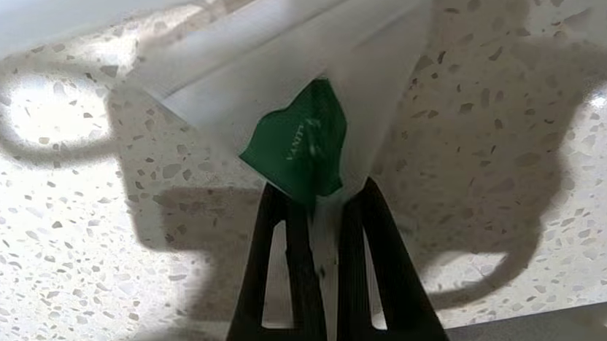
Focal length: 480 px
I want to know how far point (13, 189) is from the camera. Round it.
0.13 m

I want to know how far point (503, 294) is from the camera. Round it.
0.16 m

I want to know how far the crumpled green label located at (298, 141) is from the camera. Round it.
0.11 m

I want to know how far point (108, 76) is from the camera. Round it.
0.11 m

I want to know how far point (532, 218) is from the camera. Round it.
0.14 m

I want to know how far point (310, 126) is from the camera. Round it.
0.11 m

